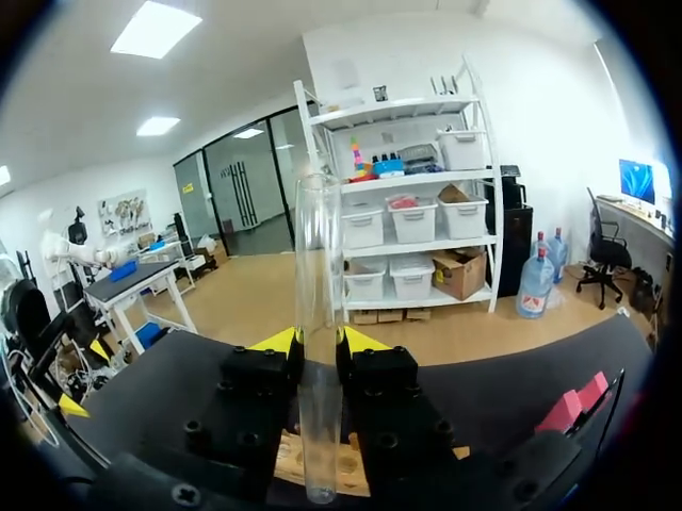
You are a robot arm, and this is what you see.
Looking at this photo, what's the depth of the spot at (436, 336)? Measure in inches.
49.6 in
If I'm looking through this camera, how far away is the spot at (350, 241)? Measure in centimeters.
144.8 cm
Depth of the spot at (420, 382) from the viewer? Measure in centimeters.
26.6 cm
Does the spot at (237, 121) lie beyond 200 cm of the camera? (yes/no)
yes
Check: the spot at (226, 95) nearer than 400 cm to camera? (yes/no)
yes
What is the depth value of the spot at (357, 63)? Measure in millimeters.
1394 mm
